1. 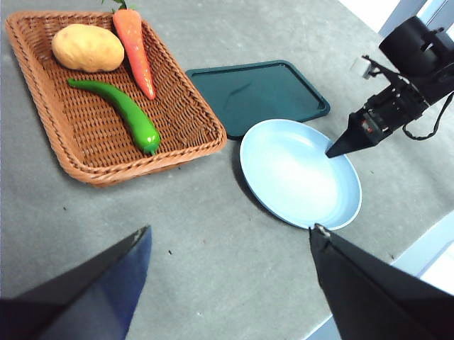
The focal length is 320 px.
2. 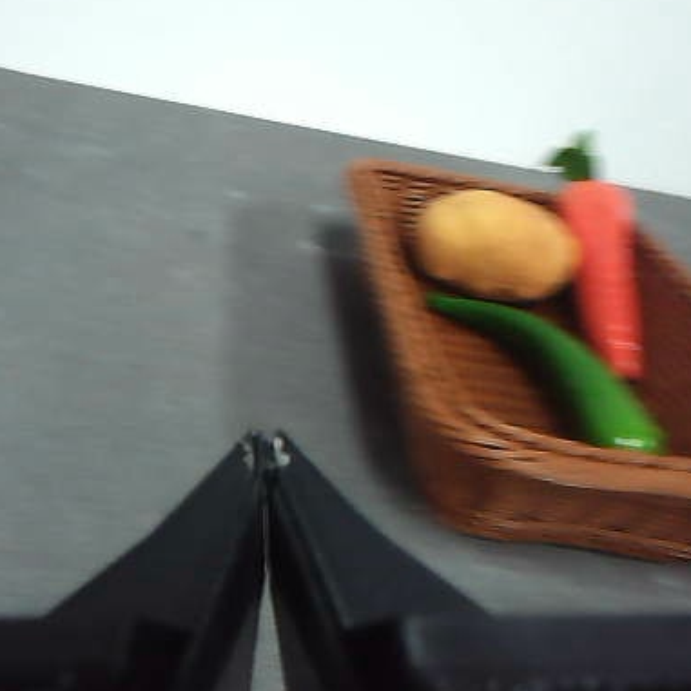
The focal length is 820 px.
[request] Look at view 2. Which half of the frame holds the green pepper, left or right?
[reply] right
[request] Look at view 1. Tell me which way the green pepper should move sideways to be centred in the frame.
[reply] right
